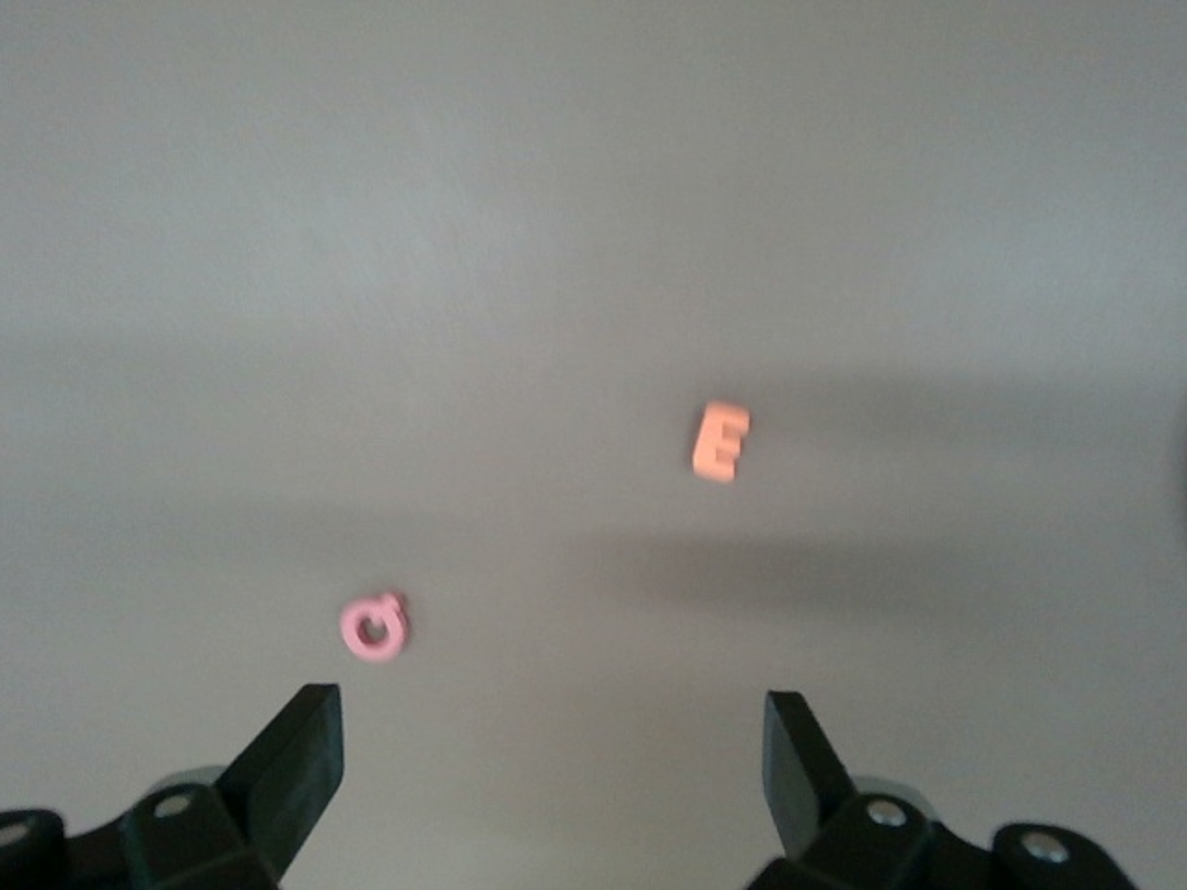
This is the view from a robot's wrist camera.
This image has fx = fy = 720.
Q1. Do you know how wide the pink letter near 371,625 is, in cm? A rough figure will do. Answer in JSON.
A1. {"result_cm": 4}

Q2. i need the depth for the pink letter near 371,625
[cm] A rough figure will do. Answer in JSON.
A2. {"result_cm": 38}

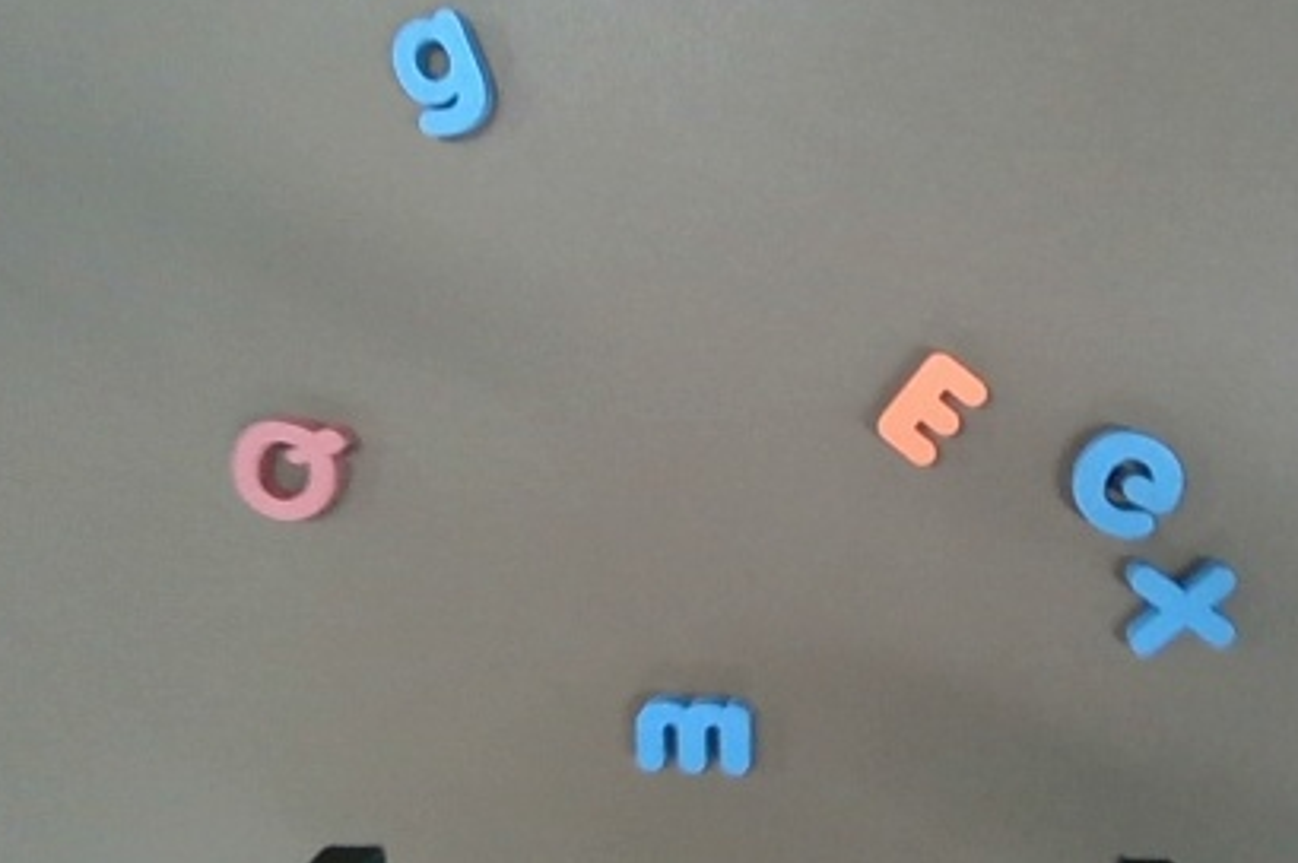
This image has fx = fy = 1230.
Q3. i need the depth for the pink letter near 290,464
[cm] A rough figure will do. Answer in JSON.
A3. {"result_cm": 39}

